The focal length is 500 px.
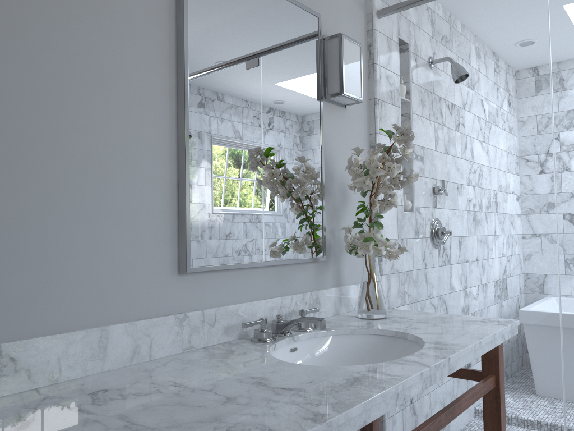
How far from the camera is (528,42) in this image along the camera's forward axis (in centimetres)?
621

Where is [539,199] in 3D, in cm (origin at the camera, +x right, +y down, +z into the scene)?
(300, -19, 591)

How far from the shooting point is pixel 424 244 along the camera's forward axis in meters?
5.07

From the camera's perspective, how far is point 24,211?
1100 mm

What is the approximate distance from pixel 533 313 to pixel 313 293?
3.79m

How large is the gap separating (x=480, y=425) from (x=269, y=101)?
13.3 ft

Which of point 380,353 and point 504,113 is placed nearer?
point 380,353

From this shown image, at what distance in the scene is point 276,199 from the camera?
1728mm

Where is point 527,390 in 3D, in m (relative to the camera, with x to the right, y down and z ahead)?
(2.31, 1.68, 4.77)

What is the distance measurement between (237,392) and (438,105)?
5432mm

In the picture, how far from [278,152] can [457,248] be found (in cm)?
389

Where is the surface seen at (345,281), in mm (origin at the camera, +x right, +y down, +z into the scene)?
(244, 277, 2091)

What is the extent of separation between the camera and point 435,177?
545cm

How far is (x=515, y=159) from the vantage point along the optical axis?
621 centimetres

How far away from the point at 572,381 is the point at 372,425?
3319 millimetres

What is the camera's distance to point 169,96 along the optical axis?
55.9 inches

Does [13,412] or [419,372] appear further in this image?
[419,372]

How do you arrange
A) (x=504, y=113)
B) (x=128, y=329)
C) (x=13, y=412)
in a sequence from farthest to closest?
1. (x=504, y=113)
2. (x=128, y=329)
3. (x=13, y=412)

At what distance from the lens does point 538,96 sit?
20.9ft

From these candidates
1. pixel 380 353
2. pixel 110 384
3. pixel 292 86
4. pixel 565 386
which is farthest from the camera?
pixel 565 386

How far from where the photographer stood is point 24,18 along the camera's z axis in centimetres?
112

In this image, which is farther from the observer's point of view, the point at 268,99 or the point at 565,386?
the point at 565,386

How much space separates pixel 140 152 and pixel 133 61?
9.6 inches
